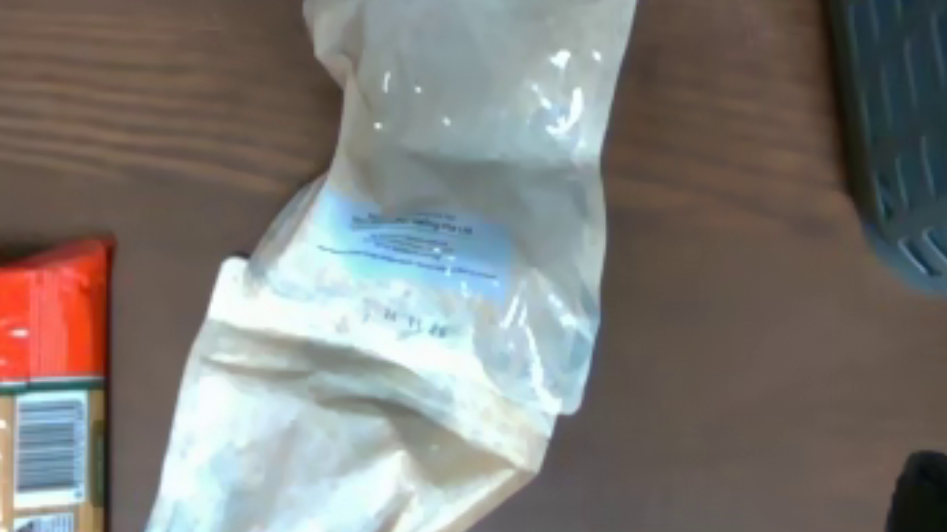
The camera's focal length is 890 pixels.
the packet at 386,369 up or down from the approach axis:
Down.
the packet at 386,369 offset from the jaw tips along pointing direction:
22.0 centimetres.
